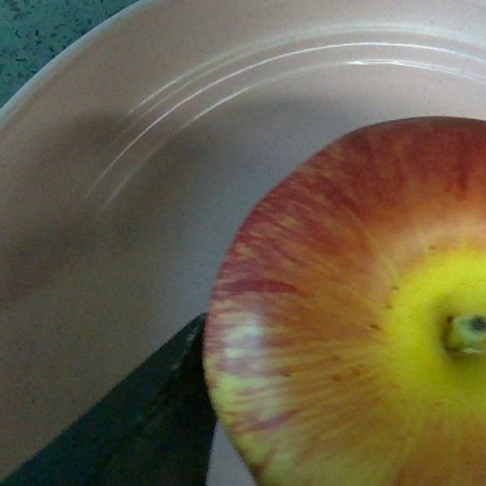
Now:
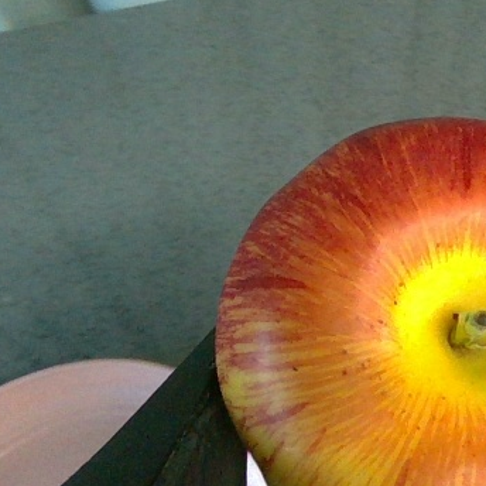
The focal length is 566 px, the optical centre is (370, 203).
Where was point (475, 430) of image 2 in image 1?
moved
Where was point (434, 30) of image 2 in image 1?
out of view
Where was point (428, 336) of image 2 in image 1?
moved
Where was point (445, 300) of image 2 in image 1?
moved
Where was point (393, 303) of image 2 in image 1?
moved
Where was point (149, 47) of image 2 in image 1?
out of view
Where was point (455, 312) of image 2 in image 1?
moved
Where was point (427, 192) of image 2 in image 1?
moved
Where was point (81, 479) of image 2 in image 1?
on the gripper
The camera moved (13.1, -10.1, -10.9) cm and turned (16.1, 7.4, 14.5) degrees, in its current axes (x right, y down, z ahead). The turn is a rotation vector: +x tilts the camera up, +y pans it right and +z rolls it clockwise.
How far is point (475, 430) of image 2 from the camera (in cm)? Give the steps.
In image 1: it moved, so can't triangulate
Depth by eye ≈ 6.7 cm
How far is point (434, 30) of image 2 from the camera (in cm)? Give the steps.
In image 1: out of view, so can't triangulate
Depth by eye ≈ 47.1 cm
